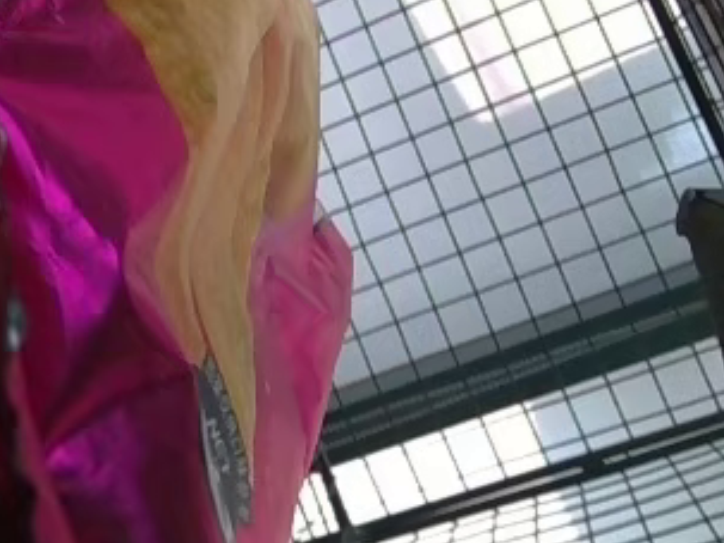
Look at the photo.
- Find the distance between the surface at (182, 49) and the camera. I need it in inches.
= 2.6
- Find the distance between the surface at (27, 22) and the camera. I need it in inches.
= 2.2
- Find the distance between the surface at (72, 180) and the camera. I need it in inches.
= 2.2
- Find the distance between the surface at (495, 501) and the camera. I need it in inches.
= 13.2
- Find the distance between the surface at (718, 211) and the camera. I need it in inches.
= 3.9
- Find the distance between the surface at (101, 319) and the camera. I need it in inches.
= 2.3
